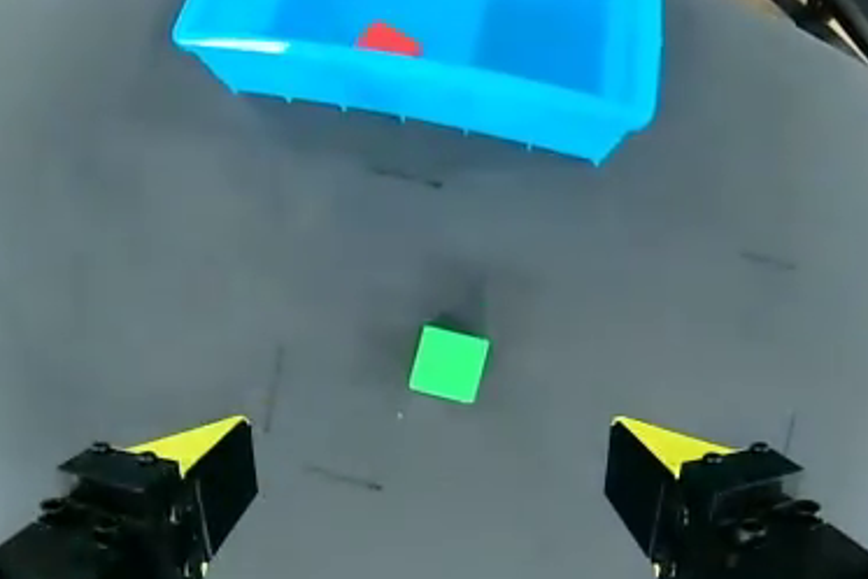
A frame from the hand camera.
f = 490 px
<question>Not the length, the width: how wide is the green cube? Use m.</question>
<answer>0.030 m.</answer>
